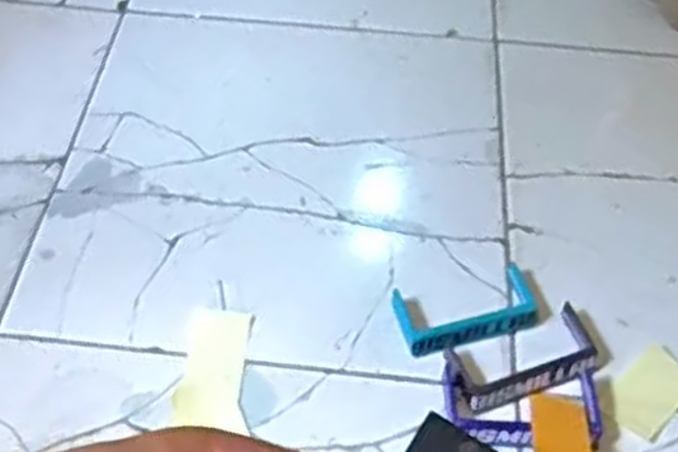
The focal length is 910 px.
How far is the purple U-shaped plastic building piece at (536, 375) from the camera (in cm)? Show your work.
Edges: (452, 398), (593, 339)
Physical size ≈ 11.5 cm
Size in the image = √((593 - 452)² + (398 - 339)²) = 153 px
Distance = focal length · physical size / size in the image = 910 · 11.5 / 153 = 68.4 cm
